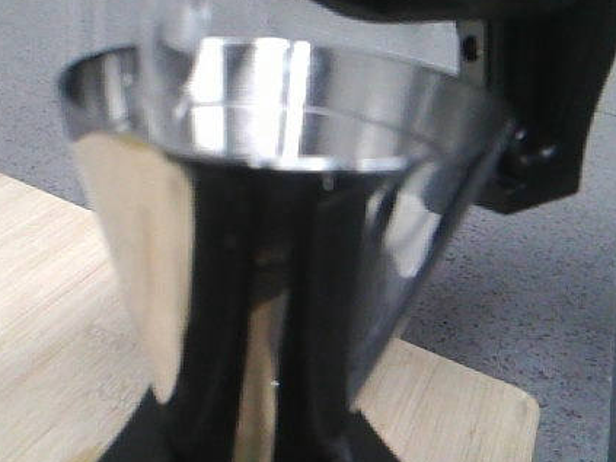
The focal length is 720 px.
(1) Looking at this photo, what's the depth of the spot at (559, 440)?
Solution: About 293mm from the camera.
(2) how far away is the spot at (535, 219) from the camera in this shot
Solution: 461mm or so.
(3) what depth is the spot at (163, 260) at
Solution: Around 66mm.
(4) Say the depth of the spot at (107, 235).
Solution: Looks like 74mm.
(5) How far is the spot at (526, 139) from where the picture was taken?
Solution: Around 133mm.
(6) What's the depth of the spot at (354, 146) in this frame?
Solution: 124mm from the camera.
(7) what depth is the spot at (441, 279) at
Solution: Roughly 378mm from the viewpoint.
